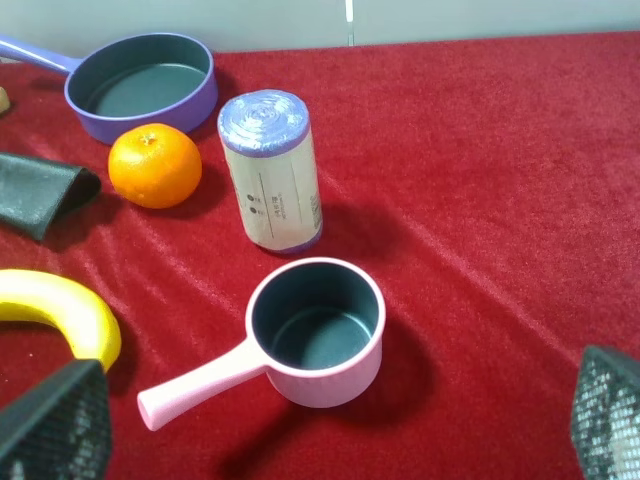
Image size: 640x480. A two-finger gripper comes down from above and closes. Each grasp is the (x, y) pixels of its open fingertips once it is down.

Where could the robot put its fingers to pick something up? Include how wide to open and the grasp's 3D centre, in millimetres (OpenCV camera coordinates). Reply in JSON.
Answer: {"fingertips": [[105, 189], [209, 154]], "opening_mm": 90, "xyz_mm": [-135, -61, 511]}

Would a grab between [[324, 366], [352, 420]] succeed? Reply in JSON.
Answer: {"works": true}

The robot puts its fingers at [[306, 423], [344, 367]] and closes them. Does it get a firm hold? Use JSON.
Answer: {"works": false, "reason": "slips"}

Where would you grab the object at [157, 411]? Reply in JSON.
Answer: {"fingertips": [[293, 357], [322, 433]]}

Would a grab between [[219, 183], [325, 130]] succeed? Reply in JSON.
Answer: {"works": true}

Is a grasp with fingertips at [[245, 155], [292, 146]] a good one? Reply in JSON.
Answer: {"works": false, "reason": "too_narrow"}

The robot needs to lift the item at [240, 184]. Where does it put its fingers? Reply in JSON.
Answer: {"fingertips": [[210, 161], [326, 141]]}

